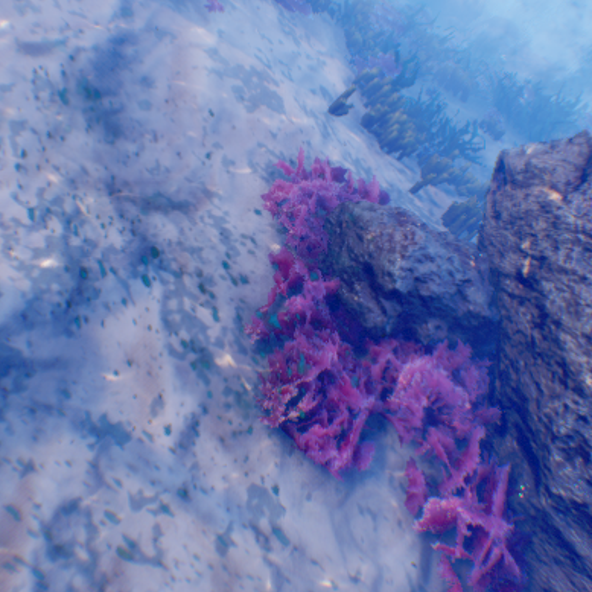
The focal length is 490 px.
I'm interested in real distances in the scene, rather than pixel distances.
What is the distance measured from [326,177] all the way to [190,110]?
7.16 feet

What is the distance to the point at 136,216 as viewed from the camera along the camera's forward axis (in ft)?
18.1

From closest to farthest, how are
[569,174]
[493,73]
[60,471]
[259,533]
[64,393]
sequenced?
[60,471], [64,393], [259,533], [569,174], [493,73]

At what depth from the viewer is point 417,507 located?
5.47 meters

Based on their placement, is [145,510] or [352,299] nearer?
[145,510]

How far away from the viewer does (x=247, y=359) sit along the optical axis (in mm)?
5367

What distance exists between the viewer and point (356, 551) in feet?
16.3

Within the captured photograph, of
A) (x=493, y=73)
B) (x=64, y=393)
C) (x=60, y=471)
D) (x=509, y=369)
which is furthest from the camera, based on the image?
(x=493, y=73)

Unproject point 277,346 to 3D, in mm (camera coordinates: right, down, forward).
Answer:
(-208, 523, 5630)

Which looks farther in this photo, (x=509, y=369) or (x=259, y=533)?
(x=509, y=369)

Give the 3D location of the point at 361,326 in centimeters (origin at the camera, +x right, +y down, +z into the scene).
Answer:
(79, 32, 600)

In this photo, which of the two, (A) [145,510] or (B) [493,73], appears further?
(B) [493,73]

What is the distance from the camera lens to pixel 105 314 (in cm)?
478

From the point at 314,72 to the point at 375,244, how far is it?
536 cm

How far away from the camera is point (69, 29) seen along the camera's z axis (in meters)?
6.20

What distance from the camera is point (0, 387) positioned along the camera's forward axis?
157 inches

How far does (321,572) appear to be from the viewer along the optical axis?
4.69 m

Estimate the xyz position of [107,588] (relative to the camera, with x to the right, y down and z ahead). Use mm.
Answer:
(-1351, 2045, 3810)

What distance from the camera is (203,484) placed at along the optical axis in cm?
451

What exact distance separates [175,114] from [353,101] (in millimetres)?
4817

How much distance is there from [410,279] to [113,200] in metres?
3.50

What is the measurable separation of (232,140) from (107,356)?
3710 millimetres

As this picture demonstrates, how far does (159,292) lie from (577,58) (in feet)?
150
